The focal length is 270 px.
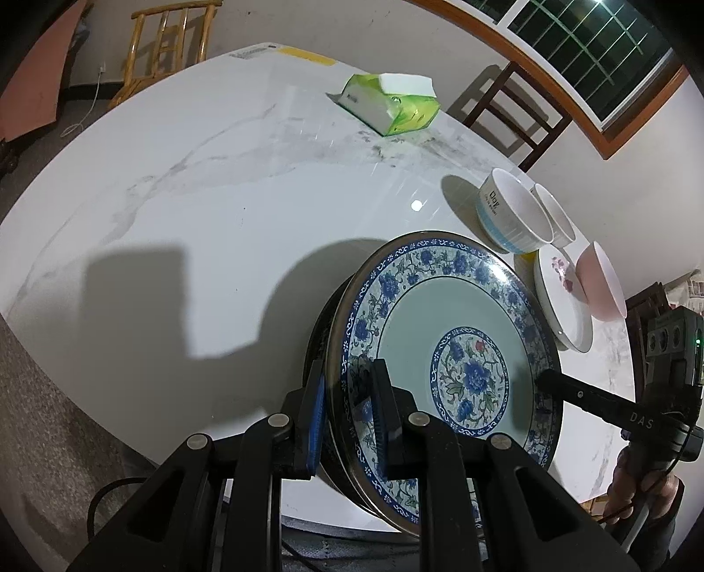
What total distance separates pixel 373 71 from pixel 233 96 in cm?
89.3

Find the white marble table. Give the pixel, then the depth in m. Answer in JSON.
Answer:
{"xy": [220, 198], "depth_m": 0.190}

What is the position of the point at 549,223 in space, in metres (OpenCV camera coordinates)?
(0.265, -0.101, 0.280)

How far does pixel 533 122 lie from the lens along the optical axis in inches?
31.18

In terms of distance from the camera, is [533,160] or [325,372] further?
[533,160]

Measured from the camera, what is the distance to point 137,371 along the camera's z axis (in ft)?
0.399

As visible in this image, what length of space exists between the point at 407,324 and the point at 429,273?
0.039 m

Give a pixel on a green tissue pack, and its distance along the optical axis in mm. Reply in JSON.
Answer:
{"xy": [392, 104], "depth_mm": 278}

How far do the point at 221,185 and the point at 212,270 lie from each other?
0.083m

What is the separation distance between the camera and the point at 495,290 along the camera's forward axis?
0.618 ft

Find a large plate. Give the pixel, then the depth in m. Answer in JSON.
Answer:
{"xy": [440, 352], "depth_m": 0.157}

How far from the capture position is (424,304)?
0.162 m

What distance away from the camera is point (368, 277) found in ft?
0.453

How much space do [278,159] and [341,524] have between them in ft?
0.995

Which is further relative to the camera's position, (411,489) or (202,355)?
(202,355)

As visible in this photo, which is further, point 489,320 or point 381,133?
point 381,133

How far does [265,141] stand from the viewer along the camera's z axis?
235mm

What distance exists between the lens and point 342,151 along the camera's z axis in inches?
10.61

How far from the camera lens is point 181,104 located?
0.221 meters

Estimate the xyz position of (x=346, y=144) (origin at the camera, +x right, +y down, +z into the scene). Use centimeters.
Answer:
(-0.5, -17.9, 27.8)
